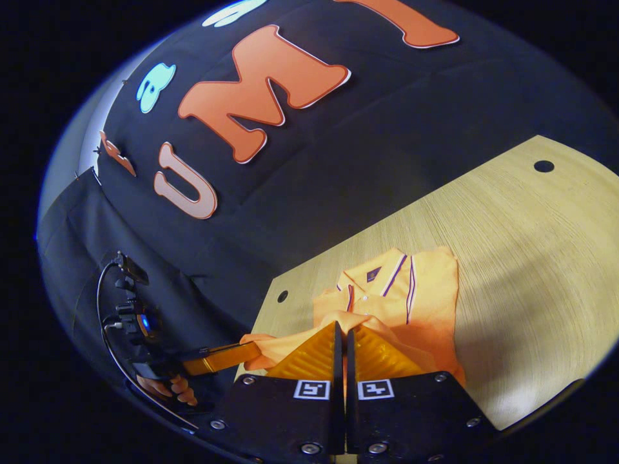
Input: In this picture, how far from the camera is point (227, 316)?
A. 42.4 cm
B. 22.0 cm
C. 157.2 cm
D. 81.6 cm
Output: D
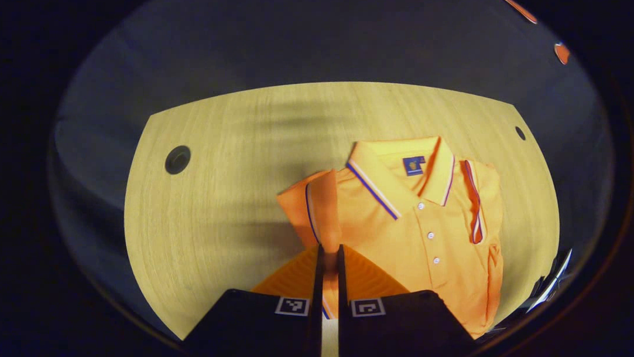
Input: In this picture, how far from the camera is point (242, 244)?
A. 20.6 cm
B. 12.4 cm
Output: A
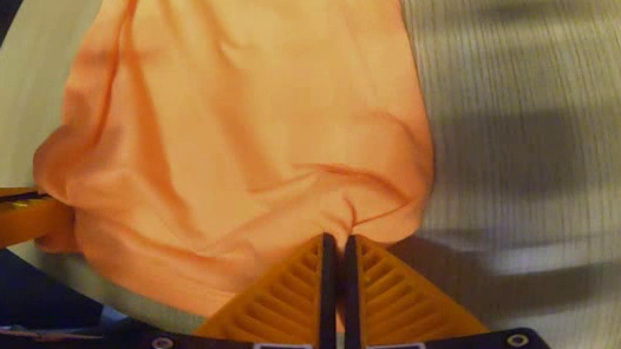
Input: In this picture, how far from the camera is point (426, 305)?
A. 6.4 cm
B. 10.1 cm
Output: B
